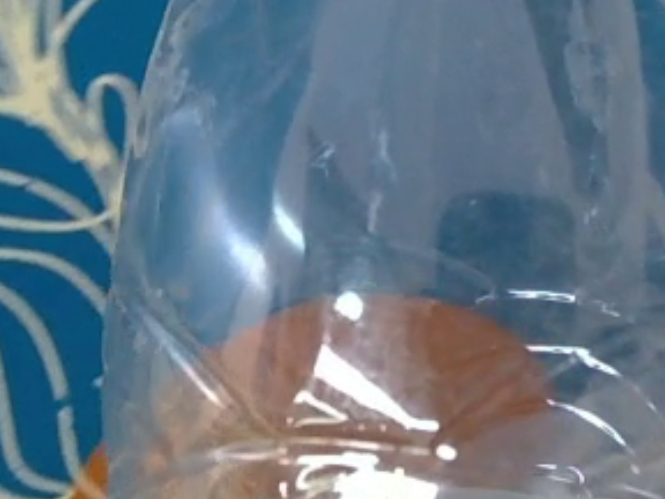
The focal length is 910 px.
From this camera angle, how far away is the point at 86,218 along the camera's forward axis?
0.572 ft

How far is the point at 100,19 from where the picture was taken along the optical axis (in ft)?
0.540

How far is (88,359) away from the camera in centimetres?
18.3

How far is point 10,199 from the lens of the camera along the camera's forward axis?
0.166 m

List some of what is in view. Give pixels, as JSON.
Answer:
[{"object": "bottle", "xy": [476, 280]}]

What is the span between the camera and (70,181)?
17.1 centimetres

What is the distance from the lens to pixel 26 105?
16.3 cm

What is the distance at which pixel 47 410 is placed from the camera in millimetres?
182

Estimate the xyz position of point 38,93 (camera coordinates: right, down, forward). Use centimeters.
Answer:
(-5.0, -2.7, 16.3)

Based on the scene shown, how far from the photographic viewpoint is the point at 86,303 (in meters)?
0.179
